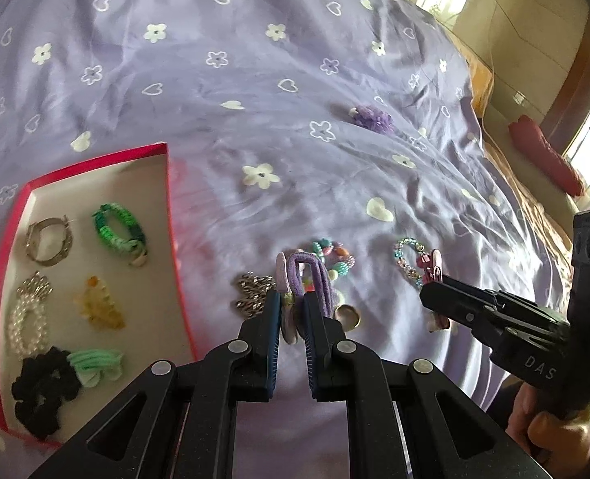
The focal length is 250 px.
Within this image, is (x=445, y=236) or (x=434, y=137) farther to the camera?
(x=434, y=137)

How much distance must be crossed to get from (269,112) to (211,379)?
367mm

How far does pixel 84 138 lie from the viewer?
9.87 inches

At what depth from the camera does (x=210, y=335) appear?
0.165m

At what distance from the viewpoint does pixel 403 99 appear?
20.82 inches

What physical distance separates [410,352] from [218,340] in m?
0.153

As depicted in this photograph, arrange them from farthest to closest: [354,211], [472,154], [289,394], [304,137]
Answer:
[472,154] → [304,137] → [354,211] → [289,394]

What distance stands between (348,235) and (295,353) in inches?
5.30

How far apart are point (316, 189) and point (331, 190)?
1.8 cm

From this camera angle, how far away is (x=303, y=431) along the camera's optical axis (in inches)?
4.98

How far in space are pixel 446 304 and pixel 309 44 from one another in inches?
20.91

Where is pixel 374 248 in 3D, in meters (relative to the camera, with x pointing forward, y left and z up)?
(0.254, -0.083, -0.010)

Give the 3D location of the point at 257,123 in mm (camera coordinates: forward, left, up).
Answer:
(322, 52, 161)

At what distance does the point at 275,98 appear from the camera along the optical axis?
1.240ft

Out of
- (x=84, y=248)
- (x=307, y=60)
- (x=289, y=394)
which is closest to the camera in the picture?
(x=289, y=394)

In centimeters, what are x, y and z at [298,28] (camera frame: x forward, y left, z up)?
(38.3, -0.9, 43.4)

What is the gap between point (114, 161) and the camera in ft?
0.746

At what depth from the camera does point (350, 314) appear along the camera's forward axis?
0.198 meters

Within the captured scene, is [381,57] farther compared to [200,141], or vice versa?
[381,57]

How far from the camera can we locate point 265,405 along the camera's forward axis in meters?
0.140

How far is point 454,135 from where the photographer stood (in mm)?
590

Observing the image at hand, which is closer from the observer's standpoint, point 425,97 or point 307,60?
point 307,60

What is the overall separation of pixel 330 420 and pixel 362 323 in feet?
0.279
